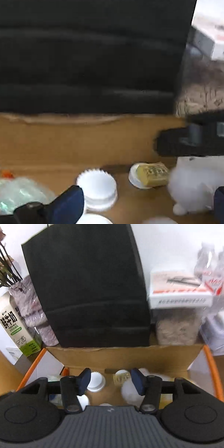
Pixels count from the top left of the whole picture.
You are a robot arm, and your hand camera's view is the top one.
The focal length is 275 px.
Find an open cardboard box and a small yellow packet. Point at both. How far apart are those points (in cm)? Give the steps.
Open cardboard box: pixel (76, 133), depth ≈ 25.0 cm
Small yellow packet: pixel (154, 173), depth ≈ 27.5 cm
Difference in the image plane ≈ 8.4 cm
Depth difference = 27.5 − 25.0 = 2.5 cm
Total distance = √(difference in the image plane² + depth difference²) = √(8.4² + 2.5²) = 8.8 cm
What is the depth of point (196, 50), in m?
0.300
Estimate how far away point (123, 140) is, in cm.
27.0
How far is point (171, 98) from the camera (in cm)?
34.0
